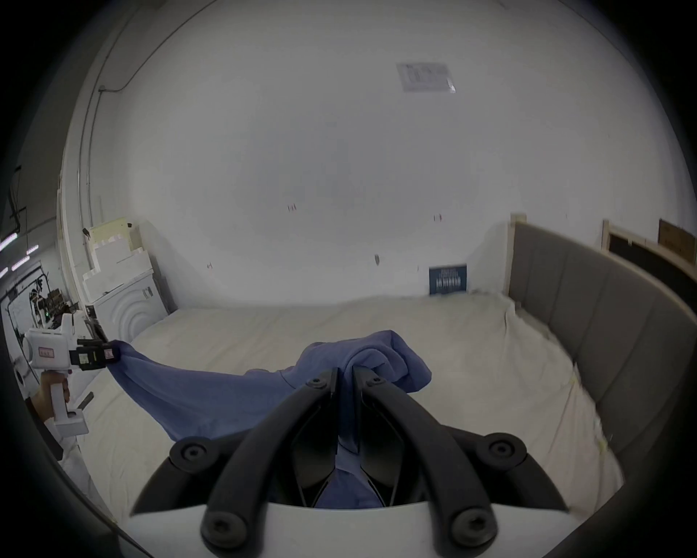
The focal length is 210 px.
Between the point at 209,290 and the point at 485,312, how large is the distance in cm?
148.8

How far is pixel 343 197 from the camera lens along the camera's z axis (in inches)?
32.05

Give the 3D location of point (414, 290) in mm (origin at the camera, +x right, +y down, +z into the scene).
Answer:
(298, 50, 914)

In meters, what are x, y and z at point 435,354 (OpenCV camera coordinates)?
(0.241, 0.208, 0.517)

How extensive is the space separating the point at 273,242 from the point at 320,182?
364 mm

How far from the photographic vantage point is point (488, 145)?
610 mm

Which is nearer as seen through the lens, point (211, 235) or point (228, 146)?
point (228, 146)

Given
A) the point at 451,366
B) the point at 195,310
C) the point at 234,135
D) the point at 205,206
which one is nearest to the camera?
the point at 451,366

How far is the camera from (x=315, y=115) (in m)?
0.688

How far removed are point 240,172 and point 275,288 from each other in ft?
2.055

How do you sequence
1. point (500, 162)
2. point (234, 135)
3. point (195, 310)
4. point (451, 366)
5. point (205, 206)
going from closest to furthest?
1. point (451, 366)
2. point (500, 162)
3. point (234, 135)
4. point (205, 206)
5. point (195, 310)

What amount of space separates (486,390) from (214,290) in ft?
4.651

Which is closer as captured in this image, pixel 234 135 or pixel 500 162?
pixel 500 162

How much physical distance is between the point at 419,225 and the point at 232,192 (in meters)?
0.909

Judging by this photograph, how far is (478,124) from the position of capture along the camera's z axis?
581mm

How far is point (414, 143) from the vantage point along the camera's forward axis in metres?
0.678

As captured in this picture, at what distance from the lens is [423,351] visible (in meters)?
0.543

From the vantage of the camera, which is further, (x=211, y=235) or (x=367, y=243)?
(x=211, y=235)

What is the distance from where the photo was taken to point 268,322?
0.869 metres

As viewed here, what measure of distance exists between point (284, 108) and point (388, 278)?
918mm

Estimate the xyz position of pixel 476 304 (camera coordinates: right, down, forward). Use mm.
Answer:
(490, 96, 695)

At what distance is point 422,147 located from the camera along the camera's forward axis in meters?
0.679

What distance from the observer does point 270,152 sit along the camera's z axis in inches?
30.60
